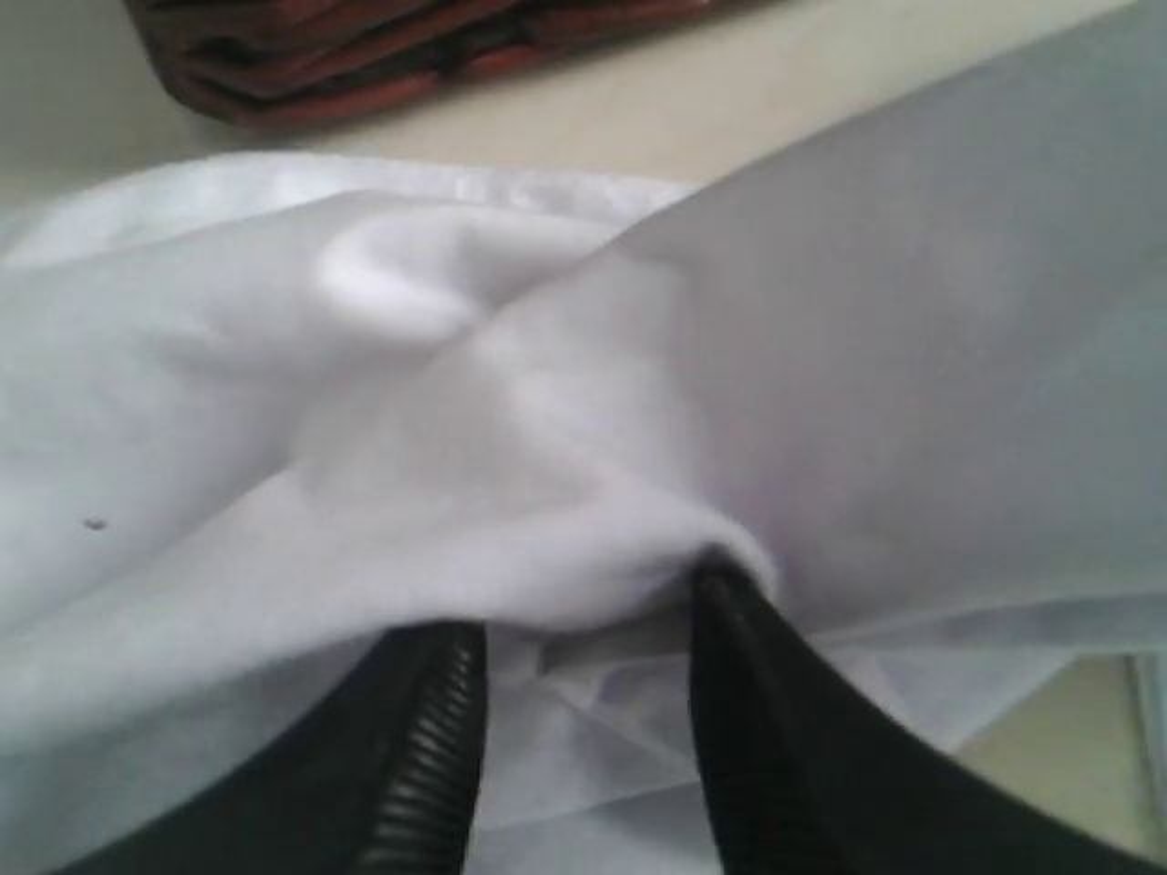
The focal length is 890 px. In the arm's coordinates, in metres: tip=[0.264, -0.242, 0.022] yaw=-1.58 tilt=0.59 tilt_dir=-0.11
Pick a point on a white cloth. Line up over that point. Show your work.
White cloth: at (325, 401)
Going straight down, the gripper lands at: (587, 634)
Gap right in the image: about -0.043 m
Gap up in the image: about 0.039 m
Image right, in the arm's axes = (cos(yaw), sin(yaw)) = (cos(-1.58), sin(-1.58)) = (-0.009, -1.000)
Image up, in the arm's axes = (-sin(yaw), cos(yaw)) = (1.000, -0.009)
Move = gap right * image right + gap up * image up = -0.043 * (-0.009, -1.000) + 0.039 * (1.000, -0.009) = (0.039, 0.043) m
Target = tip + move = (0.264, -0.242) + (0.039, 0.043) = (0.303, -0.199) m
Length of the move = sqrt(0.039^2 + 0.043^2) = 0.058 m
Lined up to begin with (within 0.02 m)? 0.058 >= 0.02, so no
